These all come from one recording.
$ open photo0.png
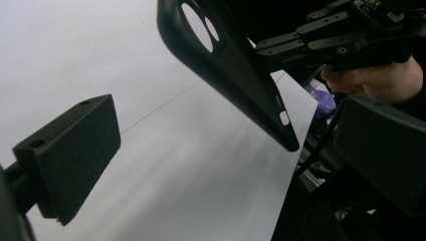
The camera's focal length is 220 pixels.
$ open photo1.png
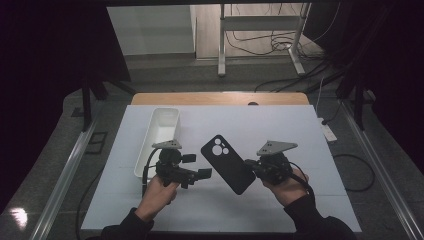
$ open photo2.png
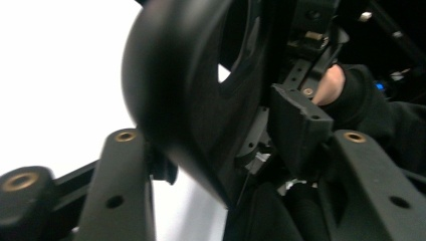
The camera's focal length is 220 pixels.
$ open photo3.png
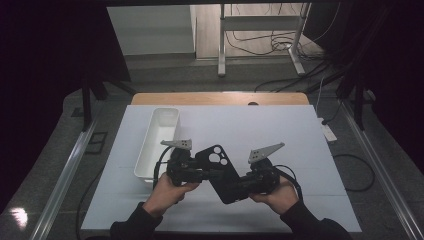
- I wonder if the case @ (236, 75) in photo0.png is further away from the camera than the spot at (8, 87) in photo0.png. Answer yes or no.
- No
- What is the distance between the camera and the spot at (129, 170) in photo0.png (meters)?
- It's about 0.210 metres away.
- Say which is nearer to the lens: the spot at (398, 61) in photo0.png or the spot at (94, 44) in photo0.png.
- The spot at (398, 61) in photo0.png, it seems.
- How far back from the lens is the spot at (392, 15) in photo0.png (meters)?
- Approximately 0.175 metres.
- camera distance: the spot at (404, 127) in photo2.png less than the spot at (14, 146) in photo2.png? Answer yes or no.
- No
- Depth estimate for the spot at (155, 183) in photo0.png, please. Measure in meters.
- Its depth is about 0.217 metres.
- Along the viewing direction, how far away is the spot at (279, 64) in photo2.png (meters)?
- I'd estimate 0.167 metres.
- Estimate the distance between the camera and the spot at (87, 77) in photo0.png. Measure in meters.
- 0.244 metres from the camera.
